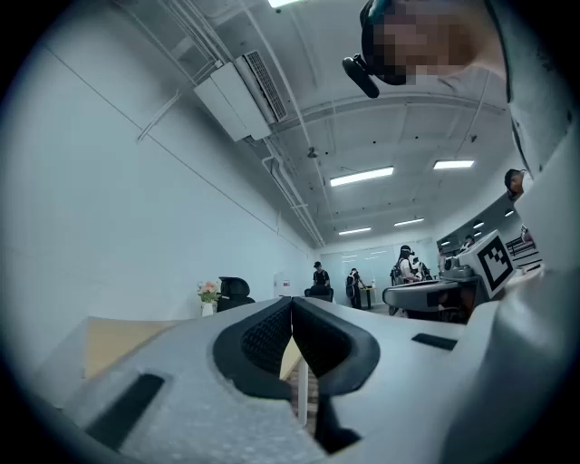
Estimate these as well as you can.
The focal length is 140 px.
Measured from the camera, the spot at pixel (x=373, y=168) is 3.04 meters away.
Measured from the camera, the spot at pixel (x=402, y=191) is 3.85 meters away.
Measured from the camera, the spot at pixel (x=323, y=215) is 5.42 meters away.
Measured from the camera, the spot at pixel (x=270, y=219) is 2.73 meters away.
